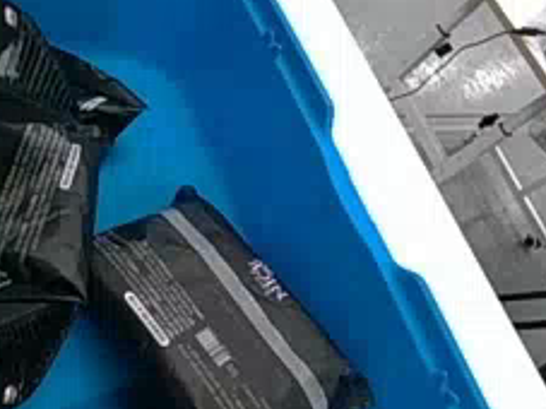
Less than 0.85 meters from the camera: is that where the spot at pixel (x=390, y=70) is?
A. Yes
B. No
B
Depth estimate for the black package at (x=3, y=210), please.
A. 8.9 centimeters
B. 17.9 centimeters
B
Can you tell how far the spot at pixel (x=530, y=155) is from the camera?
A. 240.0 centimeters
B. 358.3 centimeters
A
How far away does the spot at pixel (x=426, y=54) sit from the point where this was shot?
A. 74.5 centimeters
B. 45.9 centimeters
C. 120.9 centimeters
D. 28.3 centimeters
C
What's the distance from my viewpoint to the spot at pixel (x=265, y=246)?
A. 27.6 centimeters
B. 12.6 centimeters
A
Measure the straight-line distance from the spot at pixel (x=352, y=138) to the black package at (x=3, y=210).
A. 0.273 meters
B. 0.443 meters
A
